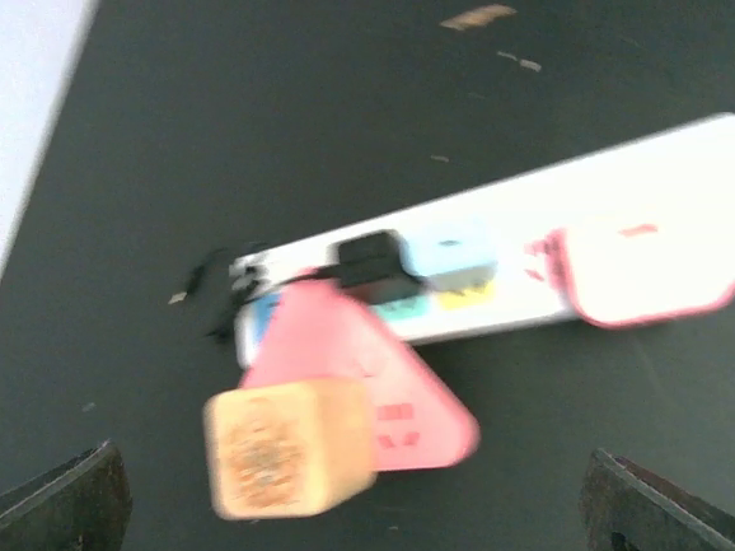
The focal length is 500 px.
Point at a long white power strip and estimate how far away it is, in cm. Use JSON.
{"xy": [697, 166], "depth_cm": 23.8}
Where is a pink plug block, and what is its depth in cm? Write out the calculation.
Pixel: (323, 334)
Opposite edges: (270, 324), (473, 447)
Size in the image = √((473 - 270)² + (447 - 324)²) = 237 px
True size ≈ 13.0 cm
Depth = focal length × true size / size in the image = 500 × 13.0 / 237 = 27.4 cm
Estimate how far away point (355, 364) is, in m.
0.262
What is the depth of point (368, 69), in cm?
36.8
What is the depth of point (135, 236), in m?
0.441
